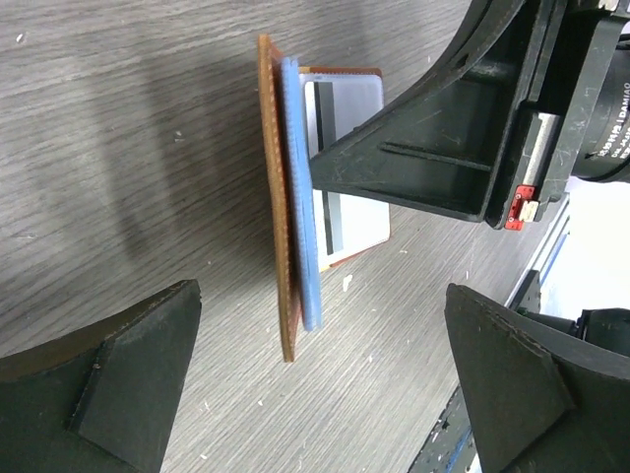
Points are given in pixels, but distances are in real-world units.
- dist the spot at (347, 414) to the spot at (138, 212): 18.4 cm.
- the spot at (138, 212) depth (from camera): 15.4 cm.
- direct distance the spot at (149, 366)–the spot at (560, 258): 70.7 cm.
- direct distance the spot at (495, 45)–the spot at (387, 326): 18.8 cm.
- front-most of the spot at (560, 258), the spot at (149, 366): The spot at (149, 366).
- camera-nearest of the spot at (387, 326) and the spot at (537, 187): The spot at (537, 187).
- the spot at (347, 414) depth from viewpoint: 26.6 cm.
